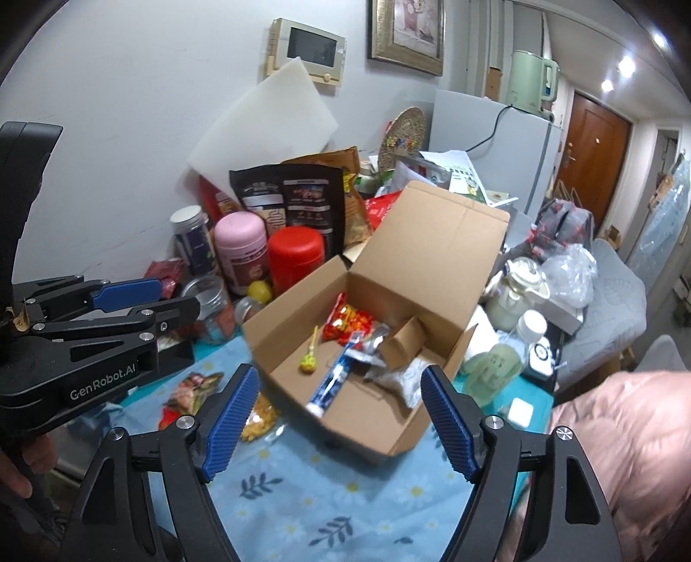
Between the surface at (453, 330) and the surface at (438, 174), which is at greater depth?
The surface at (438, 174) is further away.
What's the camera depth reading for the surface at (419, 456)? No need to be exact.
The depth is 32 cm.
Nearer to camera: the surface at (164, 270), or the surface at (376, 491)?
the surface at (376, 491)
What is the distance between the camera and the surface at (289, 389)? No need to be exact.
Maybe 41 cm.
